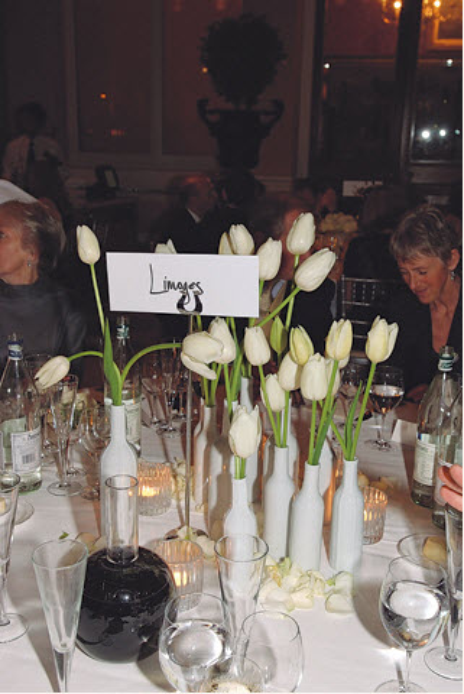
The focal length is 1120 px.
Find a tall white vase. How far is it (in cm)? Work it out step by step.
Pixel: (116, 457)
Endpoints: (103, 534), (123, 405)
Apparent size = √((123 - 103)² + (534 - 405)²) = 131 px
True size ≈ 19.6 cm
Depth = focal length × true size / apparent size = 1120 × 19.6 / 131 = 167.6 cm
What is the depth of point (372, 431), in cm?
226.3
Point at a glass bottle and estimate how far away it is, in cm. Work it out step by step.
Pixel: (123, 584)
Endpoints: (120, 661), (126, 474)
Apparent size = √((126 - 120)² + (661 - 474)²) = 187 px
True size ≈ 24.5 cm
Depth = focal length × true size / apparent size = 1120 × 24.5 / 187 = 146.7 cm
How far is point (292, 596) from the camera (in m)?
1.577
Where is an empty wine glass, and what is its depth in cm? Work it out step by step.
Pixel: (64, 433)
Endpoints: (64, 378), (64, 495)
Apparent size = 495 - 378 = 117 px
True size ≈ 20.6 cm
Depth = focal length × true size / apparent size = 1120 × 20.6 / 117 = 197.2 cm
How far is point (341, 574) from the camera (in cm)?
162.8
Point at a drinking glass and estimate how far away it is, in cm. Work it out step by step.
Pixel: (454, 557)
Endpoints: (447, 678), (456, 509)
Apparent size = √((456 - 447)² + (678 - 509)²) = 169 px
True size ≈ 22.3 cm
Depth = focal length × true size / apparent size = 1120 × 22.3 / 169 = 147.8 cm
